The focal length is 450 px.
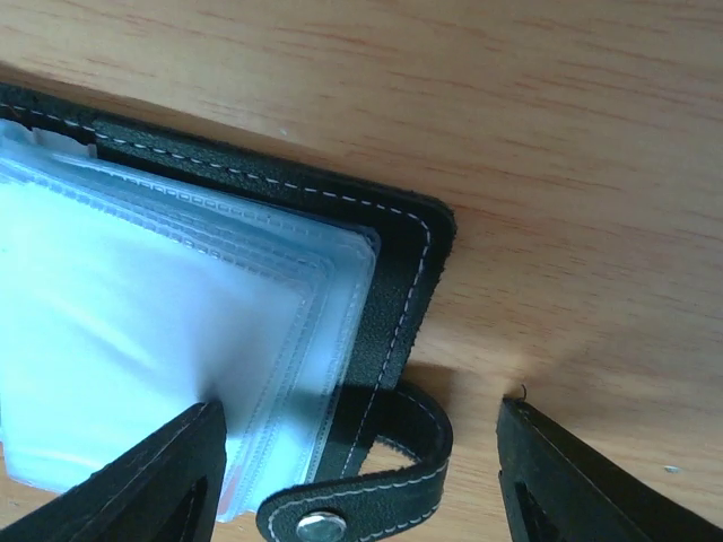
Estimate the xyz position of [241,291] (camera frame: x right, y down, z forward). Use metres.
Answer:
(-0.020, 0.004, 0.077)

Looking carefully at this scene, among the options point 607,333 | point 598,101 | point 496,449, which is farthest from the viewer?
point 496,449

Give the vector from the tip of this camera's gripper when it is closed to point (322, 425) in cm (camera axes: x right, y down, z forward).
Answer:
(-0.8, 0.1, 0.2)

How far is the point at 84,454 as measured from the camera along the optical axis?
100mm

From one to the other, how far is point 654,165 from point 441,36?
0.035 m

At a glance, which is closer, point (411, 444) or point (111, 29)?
point (111, 29)

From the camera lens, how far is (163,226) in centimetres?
7.2

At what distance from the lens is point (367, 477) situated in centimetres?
8.3

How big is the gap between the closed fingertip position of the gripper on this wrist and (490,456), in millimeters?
34

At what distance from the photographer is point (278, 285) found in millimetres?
75

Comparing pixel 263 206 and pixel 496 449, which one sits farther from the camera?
pixel 496 449

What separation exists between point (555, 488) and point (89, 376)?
89 millimetres

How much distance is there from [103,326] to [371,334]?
0.051 meters

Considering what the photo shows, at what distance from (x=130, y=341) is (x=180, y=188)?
34mm

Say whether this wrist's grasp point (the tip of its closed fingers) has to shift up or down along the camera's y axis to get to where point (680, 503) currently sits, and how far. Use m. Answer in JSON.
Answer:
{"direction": "down", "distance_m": 0.022}

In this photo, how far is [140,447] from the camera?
69 mm

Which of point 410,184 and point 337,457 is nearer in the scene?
point 410,184

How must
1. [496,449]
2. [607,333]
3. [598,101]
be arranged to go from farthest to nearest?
1. [496,449]
2. [607,333]
3. [598,101]

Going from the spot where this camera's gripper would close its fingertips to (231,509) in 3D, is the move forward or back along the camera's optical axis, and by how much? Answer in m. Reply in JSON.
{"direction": "forward", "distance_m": 0.019}

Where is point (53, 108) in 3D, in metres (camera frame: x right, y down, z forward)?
(-0.048, -0.025, 0.069)

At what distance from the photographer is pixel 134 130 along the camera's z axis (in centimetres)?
6.9

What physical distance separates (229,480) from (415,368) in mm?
56

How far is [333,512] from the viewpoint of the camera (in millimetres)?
84

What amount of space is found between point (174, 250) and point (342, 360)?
0.122ft

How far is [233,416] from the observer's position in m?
0.097

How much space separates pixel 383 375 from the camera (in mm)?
88

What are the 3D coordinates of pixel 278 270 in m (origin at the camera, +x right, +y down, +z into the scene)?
(-0.013, 0.000, 0.074)
